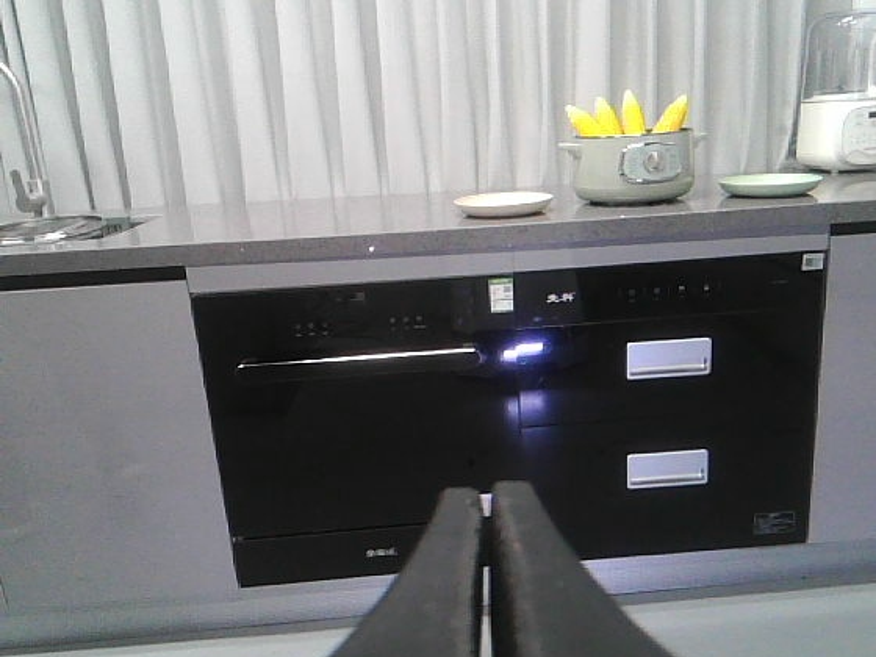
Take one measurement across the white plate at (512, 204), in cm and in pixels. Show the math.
True size ≈ 18.3 cm
Edge pixels: (455, 204), (548, 204)
Size in the image = 548 - 455 = 93 px
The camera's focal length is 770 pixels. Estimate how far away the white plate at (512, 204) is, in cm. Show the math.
Distance = focal length * true size / size in the image = 770 * 18.3 / 93 = 151.5 cm
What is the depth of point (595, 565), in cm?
161.8
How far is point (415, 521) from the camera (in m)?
1.555
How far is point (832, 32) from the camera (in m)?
1.834
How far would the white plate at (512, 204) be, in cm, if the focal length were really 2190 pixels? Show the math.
Distance = focal length * true size / size in the image = 2190 * 18.3 / 93 = 430.9 cm
